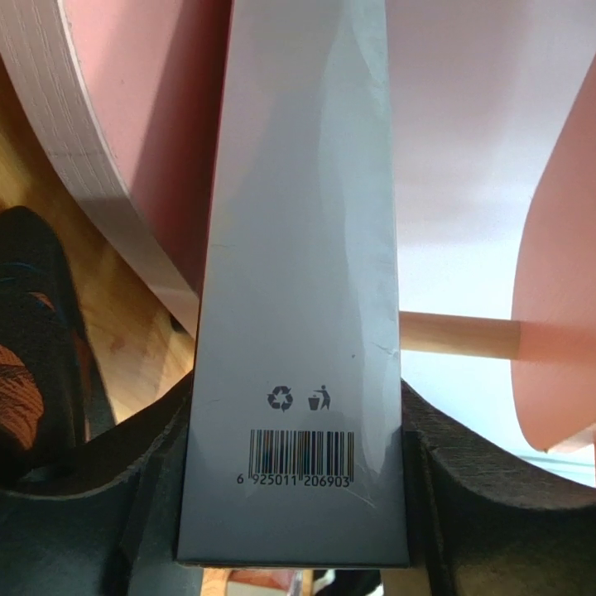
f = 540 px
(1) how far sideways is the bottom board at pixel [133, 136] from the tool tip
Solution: That's 3.7 centimetres left.
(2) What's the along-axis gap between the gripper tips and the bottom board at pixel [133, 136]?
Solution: Estimated 2.6 centimetres.
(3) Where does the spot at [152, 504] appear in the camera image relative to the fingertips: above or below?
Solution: The spot at [152, 504] appears below the fingertips in the camera image.
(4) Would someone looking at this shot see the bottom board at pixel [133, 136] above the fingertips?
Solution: Yes.
